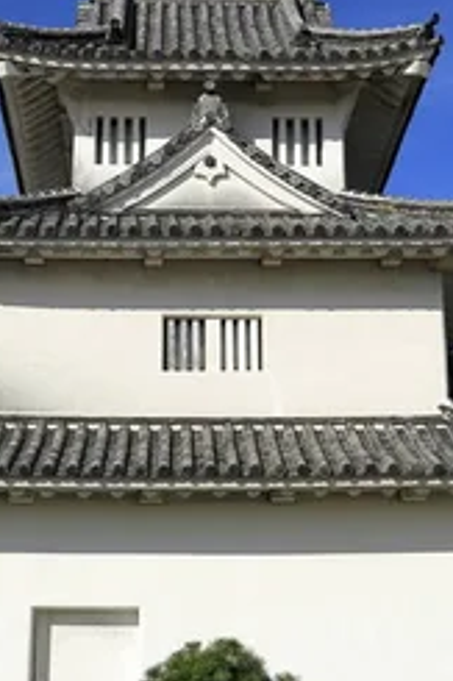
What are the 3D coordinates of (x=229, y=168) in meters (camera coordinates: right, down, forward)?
(0.04, -2.50, 20.05)

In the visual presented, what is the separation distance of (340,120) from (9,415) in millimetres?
7137

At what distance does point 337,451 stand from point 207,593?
2.40 metres

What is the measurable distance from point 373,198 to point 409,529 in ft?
17.1

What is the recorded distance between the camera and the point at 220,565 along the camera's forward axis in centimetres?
1742

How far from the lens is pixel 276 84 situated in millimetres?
21474

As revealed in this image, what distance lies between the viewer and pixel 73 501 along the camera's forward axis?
56.9ft

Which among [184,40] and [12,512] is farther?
[184,40]

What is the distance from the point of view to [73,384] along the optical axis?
62.3 ft

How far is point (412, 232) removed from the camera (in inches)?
742

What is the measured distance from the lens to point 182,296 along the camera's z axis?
1934 cm

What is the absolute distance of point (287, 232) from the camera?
61.5 ft

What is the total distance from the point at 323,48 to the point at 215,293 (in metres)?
4.87

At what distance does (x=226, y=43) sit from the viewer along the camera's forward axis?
74.8 feet

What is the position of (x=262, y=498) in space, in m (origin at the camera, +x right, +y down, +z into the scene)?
(0.45, 1.95, 17.49)

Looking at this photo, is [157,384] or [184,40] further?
[184,40]

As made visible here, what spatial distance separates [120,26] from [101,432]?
7.32m

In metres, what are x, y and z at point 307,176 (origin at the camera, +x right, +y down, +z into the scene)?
(1.25, -2.54, 21.38)

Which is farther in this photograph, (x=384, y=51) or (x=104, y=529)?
(x=384, y=51)

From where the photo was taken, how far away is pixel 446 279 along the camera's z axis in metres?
20.3

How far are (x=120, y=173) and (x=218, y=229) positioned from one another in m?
2.59
